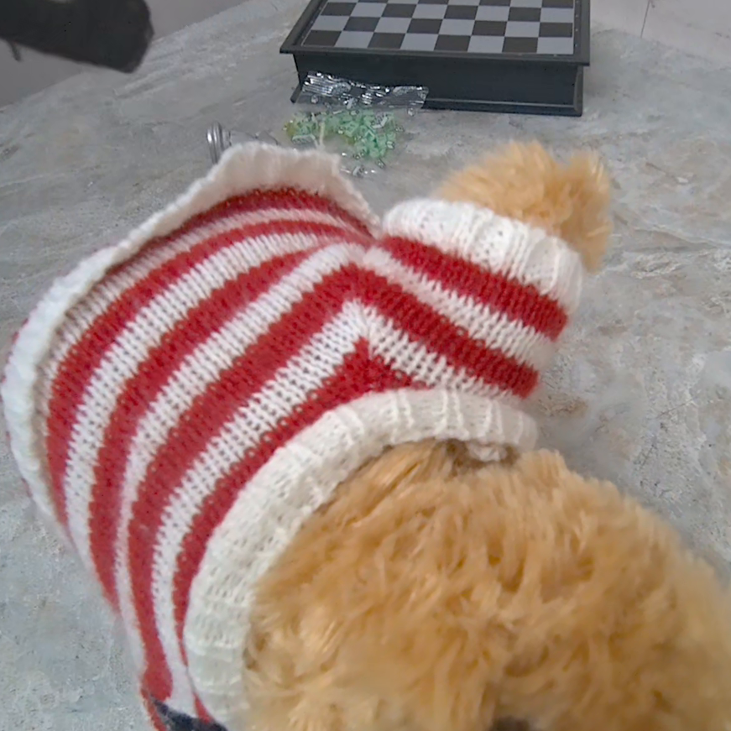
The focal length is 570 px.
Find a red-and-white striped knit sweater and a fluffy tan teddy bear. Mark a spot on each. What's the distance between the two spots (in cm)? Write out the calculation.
Red-and-white striped knit sweater: pixel (281, 335), depth ≈ 11.8 cm
Fluffy tan teddy bear: pixel (370, 576), depth ≈ 9.9 cm
Offset in the image plane ≈ 4.7 cm
Depth offset = 11.8 - 9.9 = 1.9 cm
Distance = sqrt(offset in the image plane^2 + depth offset^2) = sqrt(4.7^2 + 1.9^2) = 5.1 cm
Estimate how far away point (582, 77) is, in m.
0.473
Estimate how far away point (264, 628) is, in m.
0.107
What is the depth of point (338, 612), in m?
0.098
